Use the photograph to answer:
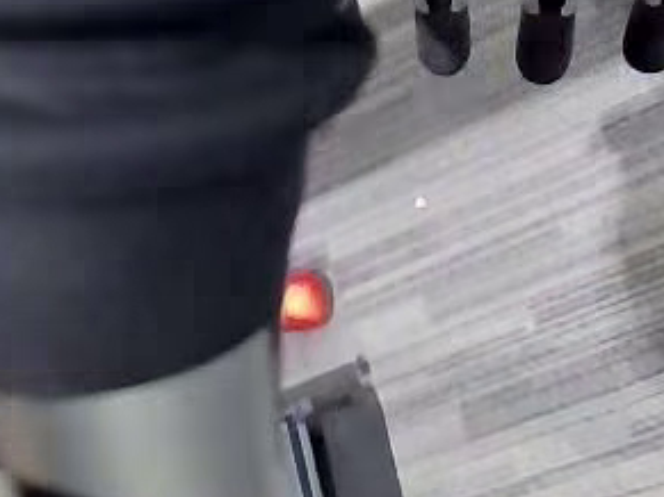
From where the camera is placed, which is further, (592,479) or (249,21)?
(592,479)

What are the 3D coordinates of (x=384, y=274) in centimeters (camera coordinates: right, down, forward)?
(5.0, 2.4, 64.6)

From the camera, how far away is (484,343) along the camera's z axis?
600mm

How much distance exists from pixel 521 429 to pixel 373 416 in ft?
0.439

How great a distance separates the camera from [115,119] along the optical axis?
0.054 meters

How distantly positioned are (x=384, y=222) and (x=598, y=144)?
20.9cm

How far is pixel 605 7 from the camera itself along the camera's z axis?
1.876 feet

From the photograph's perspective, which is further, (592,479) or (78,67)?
(592,479)

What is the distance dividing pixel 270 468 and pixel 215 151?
40mm

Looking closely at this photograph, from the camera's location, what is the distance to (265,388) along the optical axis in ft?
0.254

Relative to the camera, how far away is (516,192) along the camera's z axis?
597mm

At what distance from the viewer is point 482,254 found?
1.990ft

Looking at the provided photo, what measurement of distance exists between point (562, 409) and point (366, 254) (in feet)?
0.730

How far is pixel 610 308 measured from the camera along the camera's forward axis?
55.7 centimetres

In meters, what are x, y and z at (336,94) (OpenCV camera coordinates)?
(0.000, -0.014, 0.063)

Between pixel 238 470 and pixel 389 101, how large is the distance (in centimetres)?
60.9

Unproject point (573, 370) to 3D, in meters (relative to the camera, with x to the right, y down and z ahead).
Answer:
(0.202, 0.102, 0.567)

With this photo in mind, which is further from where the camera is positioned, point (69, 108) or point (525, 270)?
point (525, 270)

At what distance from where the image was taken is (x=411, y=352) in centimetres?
62.9

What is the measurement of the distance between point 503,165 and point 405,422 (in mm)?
246

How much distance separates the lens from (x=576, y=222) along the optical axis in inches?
22.54
